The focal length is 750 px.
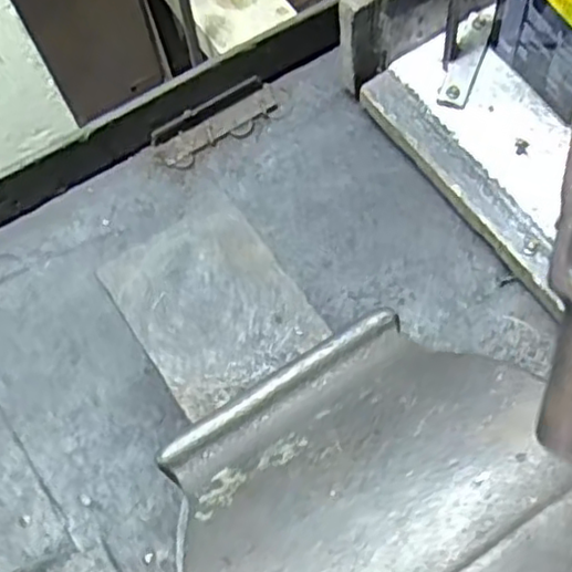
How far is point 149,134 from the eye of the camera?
0.702 metres

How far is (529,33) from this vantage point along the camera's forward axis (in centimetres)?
64.2

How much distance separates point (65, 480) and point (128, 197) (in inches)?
10.19

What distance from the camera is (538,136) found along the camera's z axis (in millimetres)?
647

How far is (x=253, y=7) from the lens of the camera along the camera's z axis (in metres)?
0.906

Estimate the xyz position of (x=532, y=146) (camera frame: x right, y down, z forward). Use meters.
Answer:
(0.214, -0.119, 0.643)

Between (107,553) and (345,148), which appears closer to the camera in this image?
(107,553)

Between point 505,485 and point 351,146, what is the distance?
0.485 metres

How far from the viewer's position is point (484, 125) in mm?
657

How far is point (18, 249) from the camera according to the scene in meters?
0.689

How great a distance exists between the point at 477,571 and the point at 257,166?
509 mm

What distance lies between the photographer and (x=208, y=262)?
476 mm

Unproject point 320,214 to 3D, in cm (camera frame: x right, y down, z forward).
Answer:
(3.3, -6.3, 68.2)

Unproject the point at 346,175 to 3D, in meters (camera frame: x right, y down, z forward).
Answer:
(0.058, -0.101, 0.704)

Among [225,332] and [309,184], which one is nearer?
[225,332]

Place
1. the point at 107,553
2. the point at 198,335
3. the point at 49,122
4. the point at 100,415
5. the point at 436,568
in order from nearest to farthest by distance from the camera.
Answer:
the point at 436,568, the point at 198,335, the point at 107,553, the point at 100,415, the point at 49,122

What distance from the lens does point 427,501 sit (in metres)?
0.287

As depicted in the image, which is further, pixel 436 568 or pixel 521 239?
pixel 521 239

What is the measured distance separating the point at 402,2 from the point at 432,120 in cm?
9.8

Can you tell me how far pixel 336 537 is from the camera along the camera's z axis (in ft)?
0.943

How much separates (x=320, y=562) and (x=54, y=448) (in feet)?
1.207

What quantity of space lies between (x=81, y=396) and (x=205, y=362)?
21.2cm

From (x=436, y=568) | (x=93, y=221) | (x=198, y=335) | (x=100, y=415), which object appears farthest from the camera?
(x=93, y=221)
